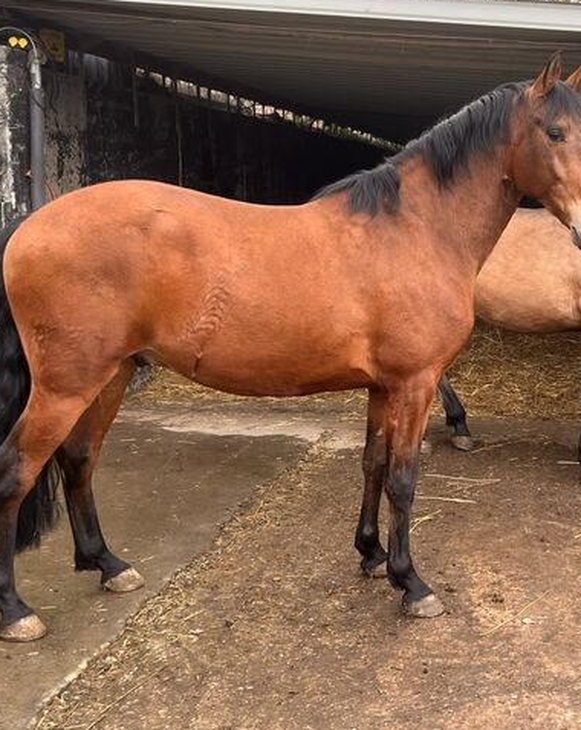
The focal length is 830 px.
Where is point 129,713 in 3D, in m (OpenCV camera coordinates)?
(-0.49, 1.04, 2.55)

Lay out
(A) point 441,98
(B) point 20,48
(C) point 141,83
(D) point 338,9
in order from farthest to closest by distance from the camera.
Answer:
(A) point 441,98 → (C) point 141,83 → (B) point 20,48 → (D) point 338,9

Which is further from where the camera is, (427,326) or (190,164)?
(190,164)

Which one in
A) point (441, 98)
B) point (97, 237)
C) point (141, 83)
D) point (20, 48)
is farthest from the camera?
point (441, 98)

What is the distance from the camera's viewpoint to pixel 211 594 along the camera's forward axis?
3.33 m

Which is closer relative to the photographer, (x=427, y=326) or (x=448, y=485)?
(x=427, y=326)

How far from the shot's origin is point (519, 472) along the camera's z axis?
4783 mm

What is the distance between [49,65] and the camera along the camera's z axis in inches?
220

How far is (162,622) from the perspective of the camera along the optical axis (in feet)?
10.2

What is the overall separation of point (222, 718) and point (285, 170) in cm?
1016

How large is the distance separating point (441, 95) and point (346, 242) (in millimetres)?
5840

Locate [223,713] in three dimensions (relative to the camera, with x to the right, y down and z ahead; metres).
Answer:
(-0.20, 1.04, 2.56)

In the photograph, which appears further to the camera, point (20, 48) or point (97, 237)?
point (20, 48)

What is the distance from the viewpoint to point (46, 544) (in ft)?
12.5

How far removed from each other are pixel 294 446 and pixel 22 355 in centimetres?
254

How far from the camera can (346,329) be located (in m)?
2.98

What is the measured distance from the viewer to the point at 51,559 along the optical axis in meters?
3.66

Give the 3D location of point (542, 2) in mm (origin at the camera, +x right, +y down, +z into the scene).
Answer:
(1292, -1861, 4242)

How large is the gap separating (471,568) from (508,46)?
3.21 meters

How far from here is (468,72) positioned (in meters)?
6.40

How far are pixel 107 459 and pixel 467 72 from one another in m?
4.01

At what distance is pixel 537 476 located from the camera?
471cm

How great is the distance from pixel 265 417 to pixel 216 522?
2.01 metres
